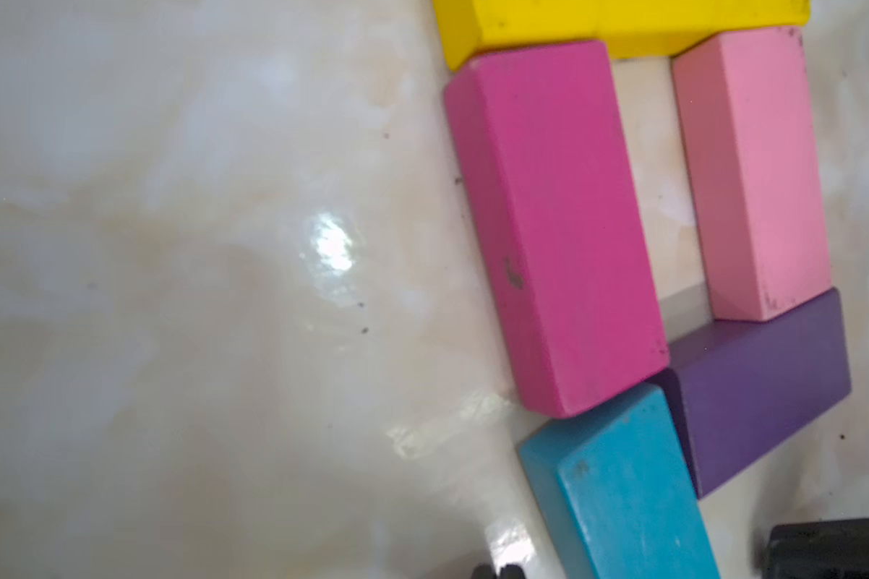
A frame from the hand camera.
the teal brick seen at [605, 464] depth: 9.1 centimetres
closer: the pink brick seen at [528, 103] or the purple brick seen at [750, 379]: The pink brick
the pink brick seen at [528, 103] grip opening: 3.1 centimetres
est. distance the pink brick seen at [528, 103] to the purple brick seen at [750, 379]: 7.4 centimetres
